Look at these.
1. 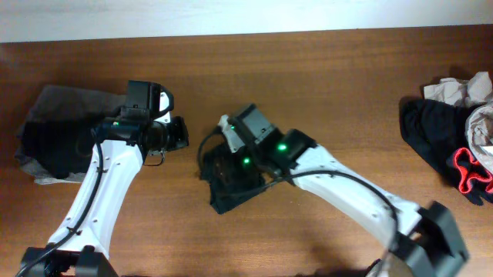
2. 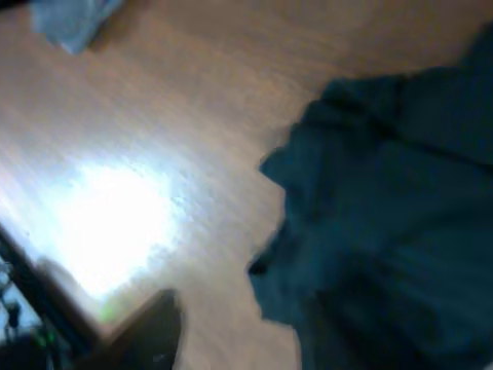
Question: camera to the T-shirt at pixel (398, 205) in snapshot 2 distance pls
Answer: 19.4 cm

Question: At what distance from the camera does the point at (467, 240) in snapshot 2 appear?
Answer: 18.1 cm

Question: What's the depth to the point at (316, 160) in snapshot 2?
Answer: 21.8 cm

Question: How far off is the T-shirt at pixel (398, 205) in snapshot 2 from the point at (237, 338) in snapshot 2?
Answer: 16.2 cm

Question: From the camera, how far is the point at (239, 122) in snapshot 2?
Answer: 26.3 cm

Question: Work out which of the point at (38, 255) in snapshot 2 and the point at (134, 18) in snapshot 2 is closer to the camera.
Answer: the point at (134, 18) in snapshot 2

